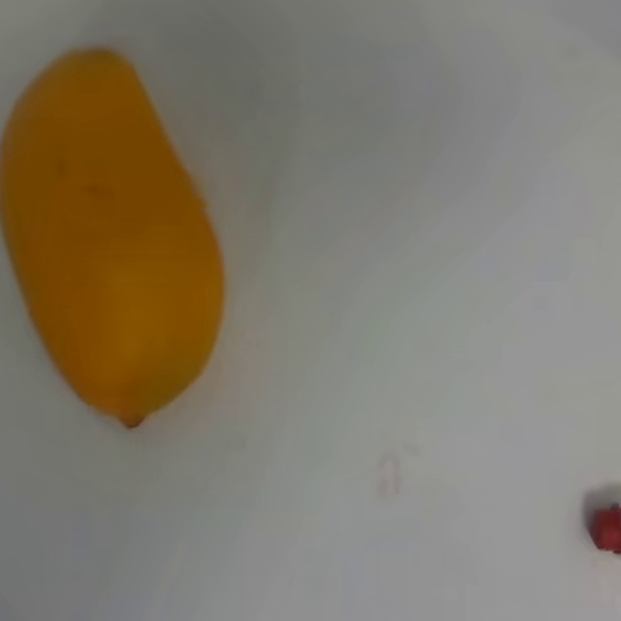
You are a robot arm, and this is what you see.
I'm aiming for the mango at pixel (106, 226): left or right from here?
The mango at pixel (106, 226)? left.
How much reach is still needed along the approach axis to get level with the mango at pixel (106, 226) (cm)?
Around 20.5 cm to go.
